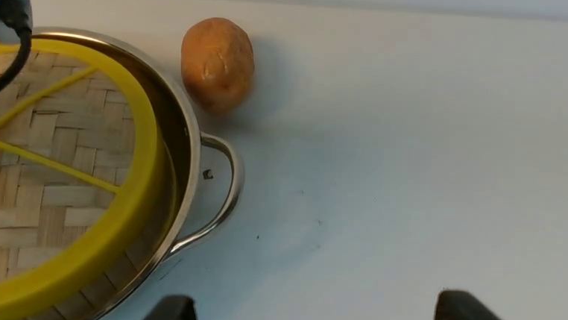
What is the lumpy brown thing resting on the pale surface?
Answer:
It looks like a potato.
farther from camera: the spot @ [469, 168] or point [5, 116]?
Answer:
the spot @ [469, 168]
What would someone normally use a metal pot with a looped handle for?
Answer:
It is normally used for cooking food, such as boiling or steaming it.
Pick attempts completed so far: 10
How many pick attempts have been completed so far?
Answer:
10 pick attempts have been completed so far.
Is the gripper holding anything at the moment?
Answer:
No, the gripper doesn't appear to be holding anything.
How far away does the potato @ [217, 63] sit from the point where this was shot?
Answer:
around 21.3 inches
